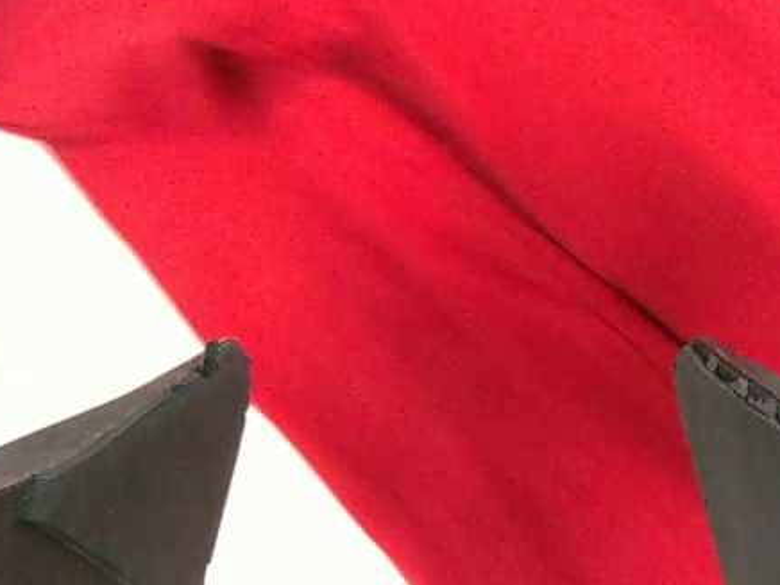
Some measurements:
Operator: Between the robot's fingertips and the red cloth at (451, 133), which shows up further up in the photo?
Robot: The red cloth at (451, 133).
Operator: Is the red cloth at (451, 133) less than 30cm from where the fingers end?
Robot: Yep.
